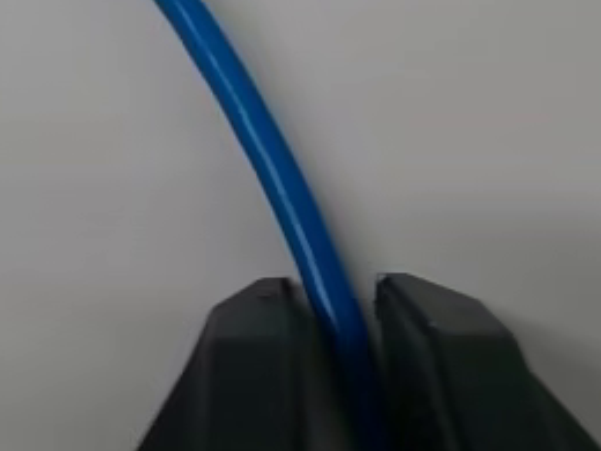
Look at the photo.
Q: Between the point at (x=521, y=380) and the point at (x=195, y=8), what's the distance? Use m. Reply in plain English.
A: Straight-line distance, the point at (x=521, y=380) to the point at (x=195, y=8): 0.055 m.
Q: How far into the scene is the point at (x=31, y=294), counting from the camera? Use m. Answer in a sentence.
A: The distance from the camera to the point at (x=31, y=294) is 0.105 m.
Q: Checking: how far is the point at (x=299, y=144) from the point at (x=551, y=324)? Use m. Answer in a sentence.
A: The point at (x=551, y=324) lies at a distance from the point at (x=299, y=144) of about 0.035 m.
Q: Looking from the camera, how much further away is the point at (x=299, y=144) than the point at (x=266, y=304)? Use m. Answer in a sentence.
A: Taking the point at (x=266, y=304) as the reference, the point at (x=299, y=144) is farther away by 0.023 m.
